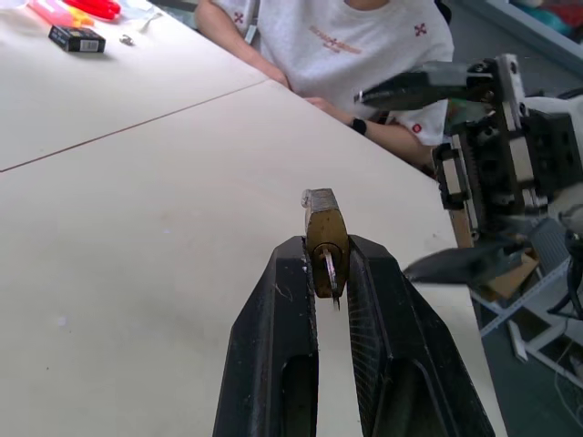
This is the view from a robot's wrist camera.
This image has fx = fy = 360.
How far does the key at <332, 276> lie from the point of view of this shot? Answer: 9.0 centimeters
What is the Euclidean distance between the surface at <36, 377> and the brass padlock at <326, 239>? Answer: 14.5 centimeters
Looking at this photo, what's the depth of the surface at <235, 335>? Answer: 6.6 centimeters
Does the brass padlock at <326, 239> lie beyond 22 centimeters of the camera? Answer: No
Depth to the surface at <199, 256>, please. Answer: 24.8 centimeters
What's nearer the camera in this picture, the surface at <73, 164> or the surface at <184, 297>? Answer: The surface at <184, 297>
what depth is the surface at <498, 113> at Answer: 17.0 centimeters
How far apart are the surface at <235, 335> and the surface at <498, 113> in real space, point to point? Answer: 16.8 centimeters
